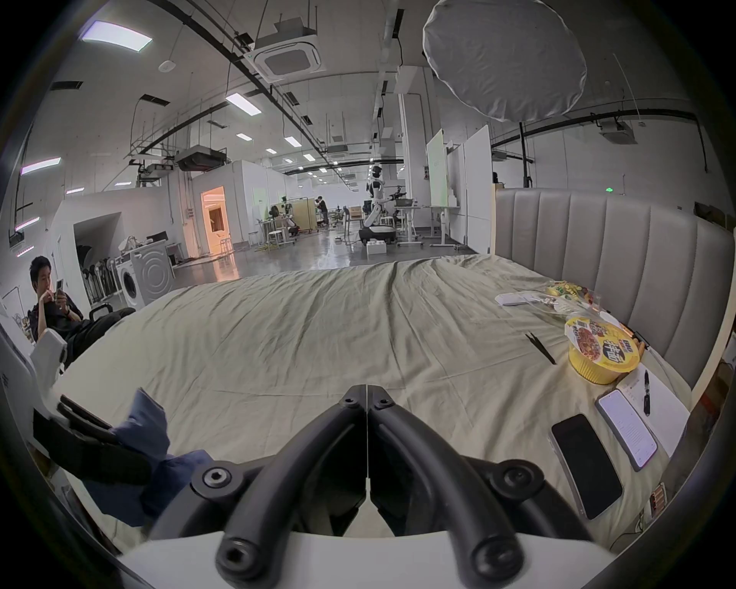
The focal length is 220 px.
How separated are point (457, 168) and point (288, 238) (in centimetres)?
456.5

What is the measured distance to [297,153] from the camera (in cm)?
638.4

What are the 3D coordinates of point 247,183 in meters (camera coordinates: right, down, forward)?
(-3.906, -3.621, 5.757)

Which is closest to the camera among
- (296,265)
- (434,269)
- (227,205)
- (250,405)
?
(250,405)

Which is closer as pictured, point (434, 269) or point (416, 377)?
point (416, 377)

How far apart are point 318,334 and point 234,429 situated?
27.8cm

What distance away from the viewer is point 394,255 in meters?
3.302

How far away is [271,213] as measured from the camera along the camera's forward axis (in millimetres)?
5499

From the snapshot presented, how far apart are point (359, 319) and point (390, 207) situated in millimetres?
4210

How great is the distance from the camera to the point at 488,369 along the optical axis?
33.1cm

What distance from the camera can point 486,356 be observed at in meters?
0.363

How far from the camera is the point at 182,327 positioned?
541 mm

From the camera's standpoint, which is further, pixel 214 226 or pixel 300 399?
pixel 214 226

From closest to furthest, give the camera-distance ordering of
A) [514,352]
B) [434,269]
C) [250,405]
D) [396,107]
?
[250,405] → [514,352] → [434,269] → [396,107]

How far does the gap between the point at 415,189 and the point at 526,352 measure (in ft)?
19.033

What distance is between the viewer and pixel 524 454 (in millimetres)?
175

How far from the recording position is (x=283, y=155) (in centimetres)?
635.1

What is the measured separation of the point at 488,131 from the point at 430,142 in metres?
2.099

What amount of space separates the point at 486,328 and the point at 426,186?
5.741 meters

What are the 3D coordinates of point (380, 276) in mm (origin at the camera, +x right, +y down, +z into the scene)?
(47, -72, 839)

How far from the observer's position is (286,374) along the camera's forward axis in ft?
1.195

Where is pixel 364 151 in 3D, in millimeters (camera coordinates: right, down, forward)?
(-128, -5041, 6583)
